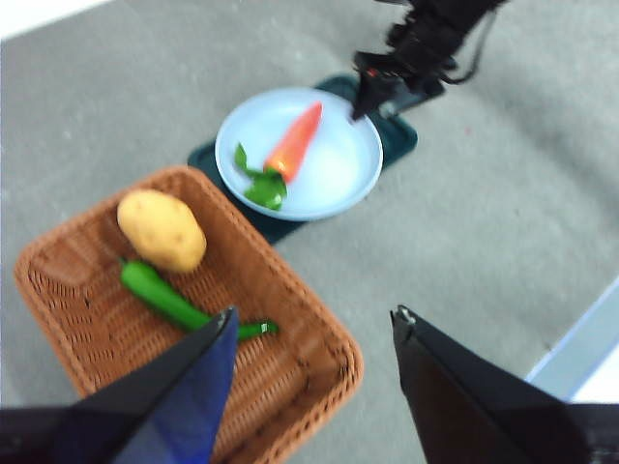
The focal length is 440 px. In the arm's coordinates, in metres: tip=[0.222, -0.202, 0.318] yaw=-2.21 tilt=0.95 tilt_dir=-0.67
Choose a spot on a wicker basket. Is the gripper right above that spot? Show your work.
Wicker basket: at (295, 374)
Spot straight below the gripper: (305, 458)
Offset right in the picture: about -0.010 m
Offset up in the picture: about 0.070 m
Picture right, in the arm's axes = (cos(yaw), sin(yaw)) = (cos(-2.21), sin(-2.21)) = (-0.597, -0.803)
Picture up, in the arm's axes = (-sin(yaw), cos(yaw)) = (0.803, -0.597)
Move = offset right * picture right + offset up * picture up = -0.010 * (-0.597, -0.803) + 0.070 * (0.803, -0.597) = (0.062, -0.034) m
Target = tip + move = (0.222, -0.202) + (0.062, -0.034) = (0.284, -0.236) m
Length of the move = sqrt(0.062^2 + (-0.034)^2) = 0.071 m
Lined up (within 0.02 m)? 0.071 >= 0.02, so no
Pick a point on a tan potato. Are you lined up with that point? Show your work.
Tan potato: at (158, 222)
Spot straight below the gripper: (305, 458)
Offset right in the picture: about -0.141 m
Offset up in the picture: about 0.188 m
Picture right, in the arm's axes = (cos(yaw), sin(yaw)) = (cos(-2.21), sin(-2.21)) = (-0.597, -0.803)
Picture up, in the arm's axes = (-sin(yaw), cos(yaw)) = (0.803, -0.597)
Move = offset right * picture right + offset up * picture up = -0.141 * (-0.597, -0.803) + 0.188 * (0.803, -0.597) = (0.235, 0.001) m
Target = tip + move = (0.222, -0.202) + (0.235, 0.001) = (0.457, -0.201) m
Length of the move = sqrt(0.235^2 + 0.001^2) = 0.235 m
Lined up (within 0.02 m)? 0.235 >= 0.02, so no
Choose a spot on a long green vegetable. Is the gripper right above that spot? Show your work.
Long green vegetable: at (138, 275)
Spot straight below the gripper: (305, 458)
Offset right in the picture: about -0.162 m
Offset up in the picture: about 0.151 m
Picture right, in the arm's axes = (cos(yaw), sin(yaw)) = (cos(-2.21), sin(-2.21)) = (-0.597, -0.803)
Picture up, in the arm's axes = (-sin(yaw), cos(yaw)) = (0.803, -0.597)
Move = offset right * picture right + offset up * picture up = -0.162 * (-0.597, -0.803) + 0.151 * (0.803, -0.597) = (0.218, 0.040) m
Target = tip + move = (0.222, -0.202) + (0.218, 0.040) = (0.440, -0.162) m
Length of the move = sqrt(0.218^2 + 0.040^2) = 0.222 m
Lined up (within 0.02 m)? 0.222 >= 0.02, so no
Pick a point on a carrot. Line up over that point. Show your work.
Carrot: at (286, 157)
Spot straight below the gripper: (305, 458)
Offset right in the picture: about -0.025 m
Offset up in the picture: about 0.314 m
Picture right, in the arm's axes = (cos(yaw), sin(yaw)) = (cos(-2.21), sin(-2.21)) = (-0.597, -0.803)
Picture up, in the arm's axes = (-sin(yaw), cos(yaw)) = (0.803, -0.597)
Move = offset right * picture right + offset up * picture up = -0.025 * (-0.597, -0.803) + 0.314 * (0.803, -0.597) = (0.267, -0.167) m
Target = tip + move = (0.222, -0.202) + (0.267, -0.167) = (0.489, -0.369) m
Length of the move = sqrt(0.267^2 + (-0.167)^2) = 0.315 m
Lined up already (within 0.02 m)? 0.315 >= 0.02, so no
